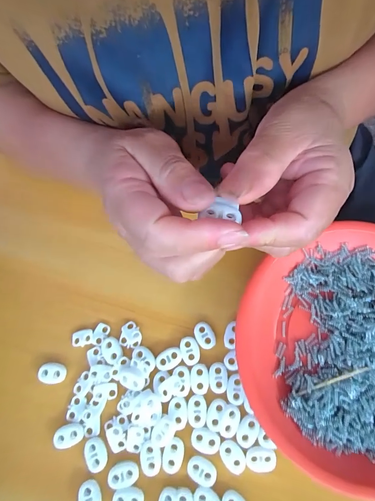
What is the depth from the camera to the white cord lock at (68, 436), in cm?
22.8
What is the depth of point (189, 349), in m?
0.24
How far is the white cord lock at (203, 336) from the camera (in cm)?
24.9
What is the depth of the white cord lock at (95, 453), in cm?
22.3
